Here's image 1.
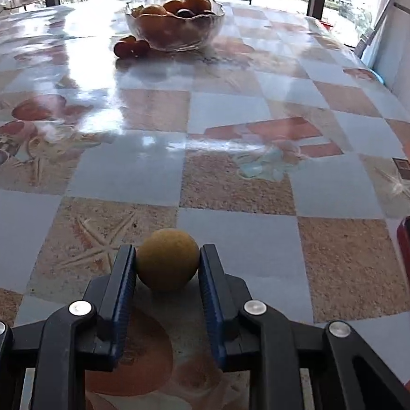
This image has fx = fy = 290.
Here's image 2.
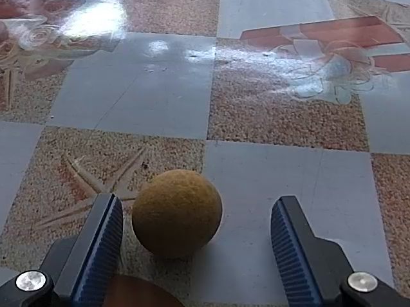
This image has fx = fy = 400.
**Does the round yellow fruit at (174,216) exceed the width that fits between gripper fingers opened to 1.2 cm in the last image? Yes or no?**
yes

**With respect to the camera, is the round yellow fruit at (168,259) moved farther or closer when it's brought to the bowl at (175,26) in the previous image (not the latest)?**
farther

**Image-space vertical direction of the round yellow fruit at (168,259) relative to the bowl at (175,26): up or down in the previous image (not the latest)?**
down

